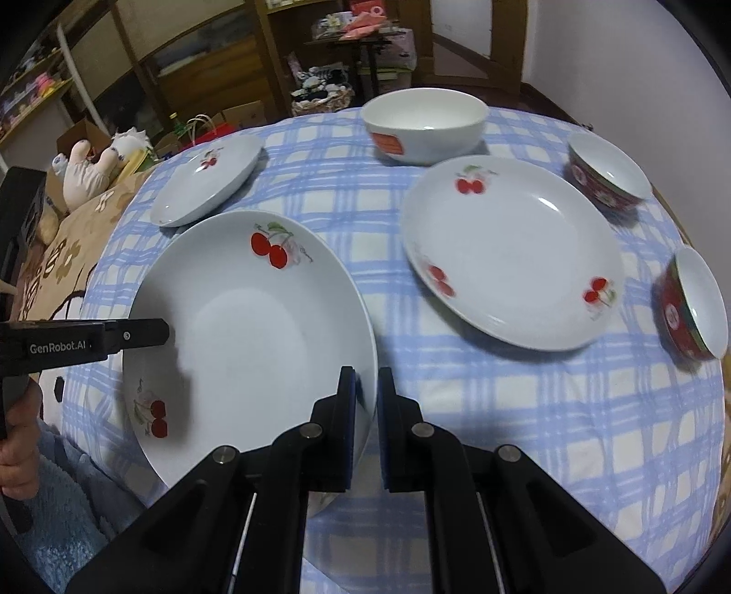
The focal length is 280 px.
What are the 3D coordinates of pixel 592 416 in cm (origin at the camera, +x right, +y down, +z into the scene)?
(15.9, 7.9, 13.7)

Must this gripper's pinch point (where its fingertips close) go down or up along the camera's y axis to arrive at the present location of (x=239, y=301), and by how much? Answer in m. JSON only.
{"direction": "up", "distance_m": 0.038}

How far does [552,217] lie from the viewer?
0.690 ft

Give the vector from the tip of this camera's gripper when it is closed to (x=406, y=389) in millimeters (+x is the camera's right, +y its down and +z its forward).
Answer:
(25, 17, 41)

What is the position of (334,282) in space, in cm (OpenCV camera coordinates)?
(-1.5, -1.0, 13.7)

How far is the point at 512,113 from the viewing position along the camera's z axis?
1.052 ft

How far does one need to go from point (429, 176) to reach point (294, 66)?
138.8 cm

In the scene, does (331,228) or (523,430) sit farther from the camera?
(331,228)

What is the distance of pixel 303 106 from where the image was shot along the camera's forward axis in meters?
1.00

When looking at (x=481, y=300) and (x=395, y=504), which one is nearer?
(x=395, y=504)

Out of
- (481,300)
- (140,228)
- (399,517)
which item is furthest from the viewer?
(140,228)

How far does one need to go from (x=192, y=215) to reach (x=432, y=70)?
6.294 feet

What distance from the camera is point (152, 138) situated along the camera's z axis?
3.706 feet

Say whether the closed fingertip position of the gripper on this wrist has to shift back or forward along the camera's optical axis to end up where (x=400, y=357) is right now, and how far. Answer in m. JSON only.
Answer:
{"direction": "forward", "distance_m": 0.050}

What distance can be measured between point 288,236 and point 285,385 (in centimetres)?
8.2

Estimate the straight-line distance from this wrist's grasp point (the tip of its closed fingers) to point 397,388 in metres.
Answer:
0.05

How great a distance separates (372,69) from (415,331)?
1.30 metres

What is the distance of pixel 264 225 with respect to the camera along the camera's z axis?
150mm

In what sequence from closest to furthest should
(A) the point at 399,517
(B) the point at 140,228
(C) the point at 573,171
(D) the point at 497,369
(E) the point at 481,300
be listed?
(A) the point at 399,517
(D) the point at 497,369
(E) the point at 481,300
(C) the point at 573,171
(B) the point at 140,228

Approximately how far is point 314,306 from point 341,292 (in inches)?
0.94

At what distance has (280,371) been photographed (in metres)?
0.15

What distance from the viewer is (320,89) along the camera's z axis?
0.98m

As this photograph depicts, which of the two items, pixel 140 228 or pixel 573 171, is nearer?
pixel 573 171

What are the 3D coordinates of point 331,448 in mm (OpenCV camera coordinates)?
(-10, 42, 74)

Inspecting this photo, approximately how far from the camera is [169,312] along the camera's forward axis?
16.4 cm

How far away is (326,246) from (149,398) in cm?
16.0

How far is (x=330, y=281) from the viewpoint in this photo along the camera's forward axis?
13.8cm
